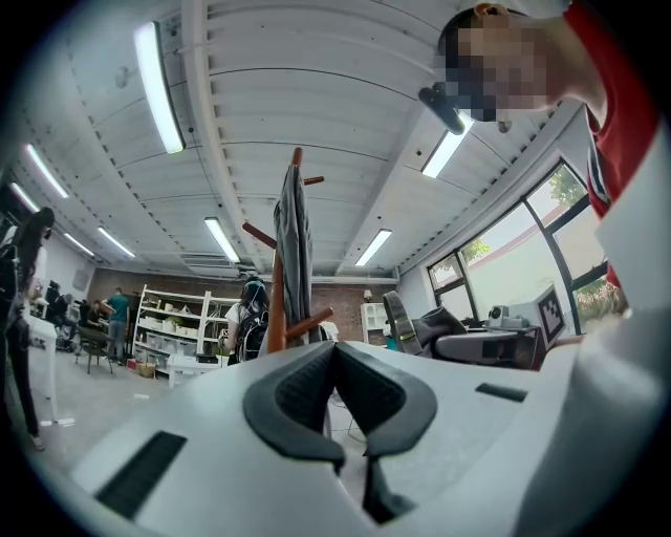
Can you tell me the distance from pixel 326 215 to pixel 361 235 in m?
0.696

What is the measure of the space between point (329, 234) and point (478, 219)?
108.98 inches

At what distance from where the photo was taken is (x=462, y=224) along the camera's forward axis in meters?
2.440

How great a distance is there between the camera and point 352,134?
4.401ft

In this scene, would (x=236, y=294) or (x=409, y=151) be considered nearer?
(x=409, y=151)

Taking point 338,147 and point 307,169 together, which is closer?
point 338,147

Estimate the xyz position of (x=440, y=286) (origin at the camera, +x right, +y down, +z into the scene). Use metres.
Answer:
(2.539, 0.475, 3.407)

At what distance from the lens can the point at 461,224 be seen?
2465 mm

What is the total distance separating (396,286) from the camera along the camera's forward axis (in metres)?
4.580

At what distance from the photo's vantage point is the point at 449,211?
2.397 m

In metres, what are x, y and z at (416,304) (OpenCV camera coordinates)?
(2.066, 0.959, 3.732)

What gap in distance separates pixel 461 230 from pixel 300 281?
3.431m

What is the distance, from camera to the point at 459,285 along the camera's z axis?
289.9 cm

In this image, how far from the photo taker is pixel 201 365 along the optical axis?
133.2 cm

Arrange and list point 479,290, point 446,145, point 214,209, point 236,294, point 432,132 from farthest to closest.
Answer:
point 236,294 > point 479,290 > point 214,209 > point 432,132 > point 446,145

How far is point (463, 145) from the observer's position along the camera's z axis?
4.309ft

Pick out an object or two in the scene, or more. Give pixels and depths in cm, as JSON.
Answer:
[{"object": "stand", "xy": [278, 314], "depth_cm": 26.1}, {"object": "garment", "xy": [297, 245], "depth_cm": 26.7}]

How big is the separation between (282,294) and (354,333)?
3982mm
